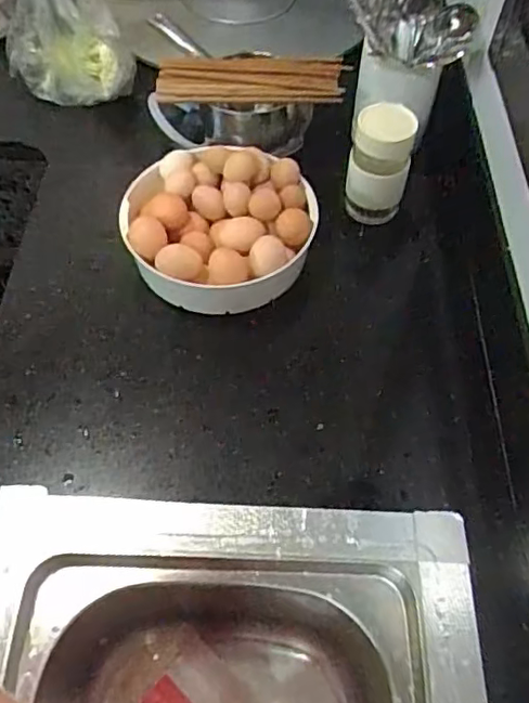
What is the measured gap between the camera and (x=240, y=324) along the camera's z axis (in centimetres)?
72.2

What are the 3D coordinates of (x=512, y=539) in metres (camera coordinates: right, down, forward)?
(0.227, 0.173, 0.574)

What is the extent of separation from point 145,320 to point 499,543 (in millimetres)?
438

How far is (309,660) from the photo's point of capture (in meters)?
0.672

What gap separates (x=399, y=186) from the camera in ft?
2.388

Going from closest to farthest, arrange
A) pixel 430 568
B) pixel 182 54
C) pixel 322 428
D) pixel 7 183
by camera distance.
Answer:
pixel 430 568 < pixel 322 428 < pixel 182 54 < pixel 7 183

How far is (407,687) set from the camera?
1.742ft

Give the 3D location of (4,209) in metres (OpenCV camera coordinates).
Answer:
(-0.437, -0.239, 1.043)

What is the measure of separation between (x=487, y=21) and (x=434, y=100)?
9.3cm

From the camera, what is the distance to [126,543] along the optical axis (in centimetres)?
58.3

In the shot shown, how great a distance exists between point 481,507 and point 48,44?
0.799 m

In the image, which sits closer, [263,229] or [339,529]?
[339,529]

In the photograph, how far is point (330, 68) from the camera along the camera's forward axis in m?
0.773

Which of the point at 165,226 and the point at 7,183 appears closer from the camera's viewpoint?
the point at 165,226

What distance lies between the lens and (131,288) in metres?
0.743

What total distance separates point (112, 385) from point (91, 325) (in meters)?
0.087

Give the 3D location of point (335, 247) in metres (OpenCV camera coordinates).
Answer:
(0.089, -0.130, 0.781)

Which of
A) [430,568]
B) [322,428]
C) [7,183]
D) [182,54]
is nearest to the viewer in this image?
[430,568]

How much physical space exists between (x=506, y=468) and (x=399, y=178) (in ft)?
1.118

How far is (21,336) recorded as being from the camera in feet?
2.347

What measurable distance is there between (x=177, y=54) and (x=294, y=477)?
0.642m

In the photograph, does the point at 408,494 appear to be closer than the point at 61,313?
Yes

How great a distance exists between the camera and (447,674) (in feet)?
1.714
